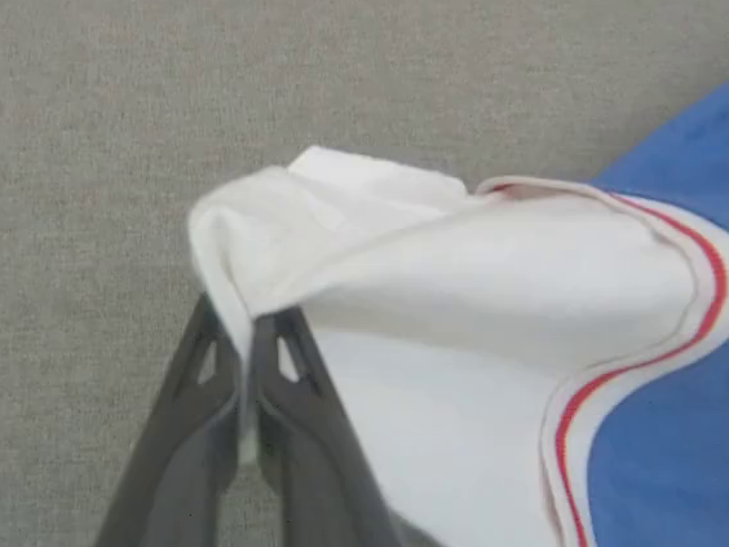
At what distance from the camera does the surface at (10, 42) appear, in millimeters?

approximately 267 mm

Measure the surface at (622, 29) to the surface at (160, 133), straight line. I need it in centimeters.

approximately 22.2 cm

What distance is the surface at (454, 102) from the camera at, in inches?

approximately 11.2 in

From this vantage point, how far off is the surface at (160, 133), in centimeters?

approximately 25.4 cm

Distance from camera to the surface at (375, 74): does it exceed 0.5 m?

no

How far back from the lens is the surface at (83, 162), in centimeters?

approximately 24.3 cm

